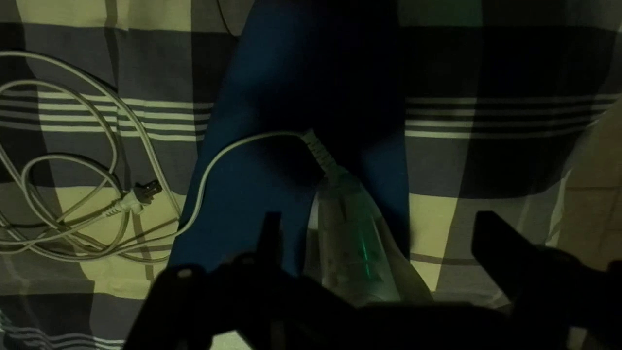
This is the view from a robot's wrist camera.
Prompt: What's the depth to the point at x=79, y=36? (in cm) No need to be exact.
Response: Roughly 31 cm from the viewpoint.

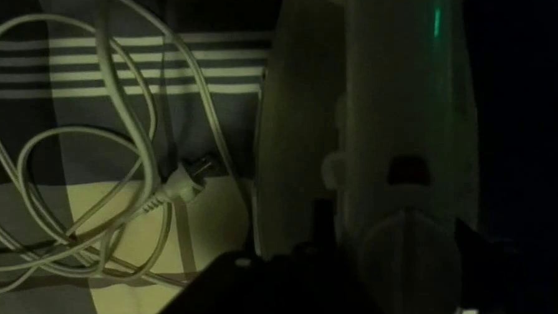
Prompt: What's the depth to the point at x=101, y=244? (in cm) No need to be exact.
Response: Roughly 33 cm from the viewpoint.

